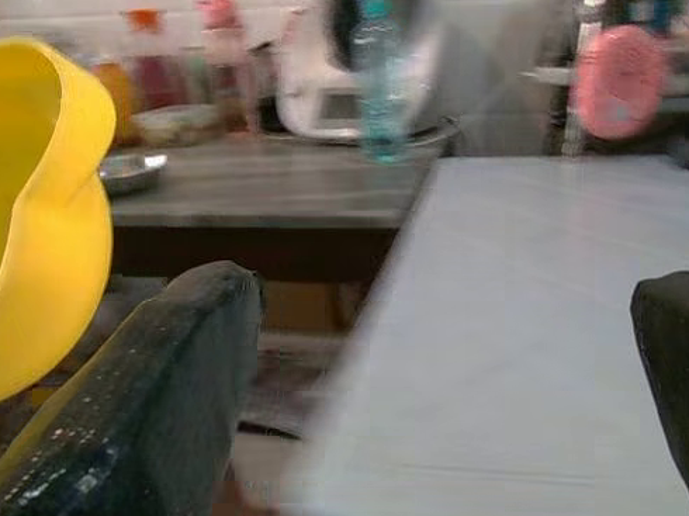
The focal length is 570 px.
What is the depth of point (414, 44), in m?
1.02
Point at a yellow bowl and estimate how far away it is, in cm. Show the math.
Location: (63, 265)
Edges: (40, 42), (40, 377)
Size in pixels = 377 - 42 = 335 px
Physical size ≈ 10.2 cm
Depth = focal length * physical size / size in pixels = 570 * 10.2 / 335 = 17.4 cm
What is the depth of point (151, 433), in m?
0.06
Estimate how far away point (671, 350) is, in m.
0.09
